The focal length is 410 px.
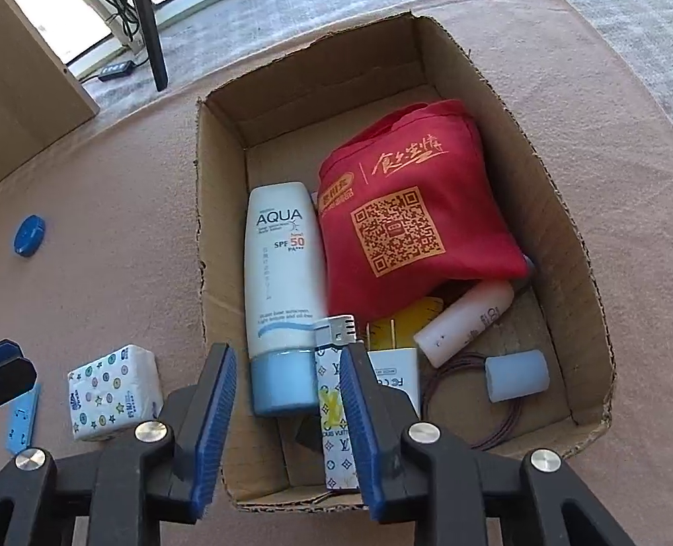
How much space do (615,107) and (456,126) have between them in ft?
0.487

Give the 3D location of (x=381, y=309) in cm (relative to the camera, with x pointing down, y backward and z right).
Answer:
(1.8, -19.8, 2.2)

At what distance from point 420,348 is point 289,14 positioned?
0.372 meters

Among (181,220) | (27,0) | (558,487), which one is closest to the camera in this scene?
(558,487)

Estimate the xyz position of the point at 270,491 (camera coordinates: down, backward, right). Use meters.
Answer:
(0.109, -0.181, -0.030)

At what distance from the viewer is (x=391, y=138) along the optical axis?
213 millimetres

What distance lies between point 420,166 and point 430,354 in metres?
0.090

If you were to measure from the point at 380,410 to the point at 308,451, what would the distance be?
13.7cm

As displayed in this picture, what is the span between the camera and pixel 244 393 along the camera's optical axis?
0.633 feet

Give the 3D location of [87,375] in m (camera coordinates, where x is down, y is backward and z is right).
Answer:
(0.075, -0.241, -0.171)

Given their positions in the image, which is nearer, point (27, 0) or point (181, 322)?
point (181, 322)

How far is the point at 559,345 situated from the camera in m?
0.182

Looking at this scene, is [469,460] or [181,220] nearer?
[469,460]

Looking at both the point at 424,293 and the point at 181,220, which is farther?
the point at 181,220

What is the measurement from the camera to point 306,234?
9.13 inches

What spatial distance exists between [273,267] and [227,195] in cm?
6.6

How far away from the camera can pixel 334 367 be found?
18.3 centimetres

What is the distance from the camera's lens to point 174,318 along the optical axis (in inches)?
10.63

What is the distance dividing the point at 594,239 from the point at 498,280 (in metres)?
0.080

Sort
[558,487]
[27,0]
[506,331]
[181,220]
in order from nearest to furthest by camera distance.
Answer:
[558,487] → [506,331] → [181,220] → [27,0]

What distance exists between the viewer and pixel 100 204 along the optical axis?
0.345m

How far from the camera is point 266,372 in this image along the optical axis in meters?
0.195

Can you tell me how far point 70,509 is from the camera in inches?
2.32
